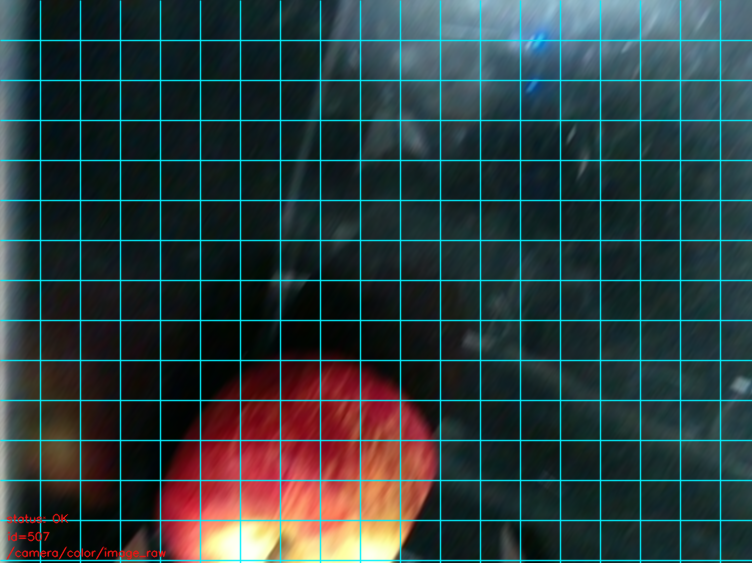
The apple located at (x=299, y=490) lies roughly 2.4 centimeters from the fingertips.
